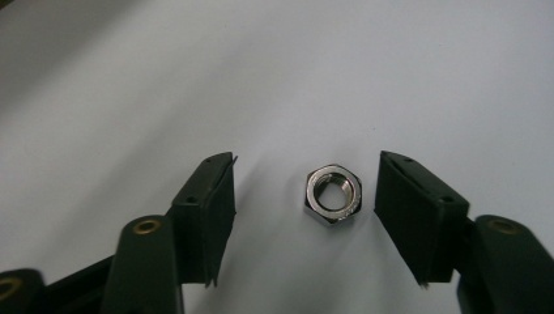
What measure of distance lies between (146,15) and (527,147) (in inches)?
7.81

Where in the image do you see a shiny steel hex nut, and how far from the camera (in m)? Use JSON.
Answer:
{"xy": [333, 194], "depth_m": 0.116}

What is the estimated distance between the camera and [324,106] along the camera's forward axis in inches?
5.19

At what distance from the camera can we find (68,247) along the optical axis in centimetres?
11.1

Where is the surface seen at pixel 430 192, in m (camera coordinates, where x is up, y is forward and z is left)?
(-0.009, 0.070, -0.038)

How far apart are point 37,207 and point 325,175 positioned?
120 millimetres

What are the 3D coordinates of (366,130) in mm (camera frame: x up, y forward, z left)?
(12, 127, -40)

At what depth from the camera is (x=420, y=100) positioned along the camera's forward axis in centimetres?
13.2

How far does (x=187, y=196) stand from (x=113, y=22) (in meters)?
0.14

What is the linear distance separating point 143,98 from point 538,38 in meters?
0.20

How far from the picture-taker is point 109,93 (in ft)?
0.45

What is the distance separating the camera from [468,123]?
0.13 metres

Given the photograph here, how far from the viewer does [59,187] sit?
0.12 metres

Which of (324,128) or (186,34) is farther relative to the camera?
(186,34)

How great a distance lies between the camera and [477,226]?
64 millimetres

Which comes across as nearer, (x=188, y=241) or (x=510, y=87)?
(x=188, y=241)

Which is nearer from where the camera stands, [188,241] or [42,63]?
[188,241]

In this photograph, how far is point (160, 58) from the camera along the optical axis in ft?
0.47
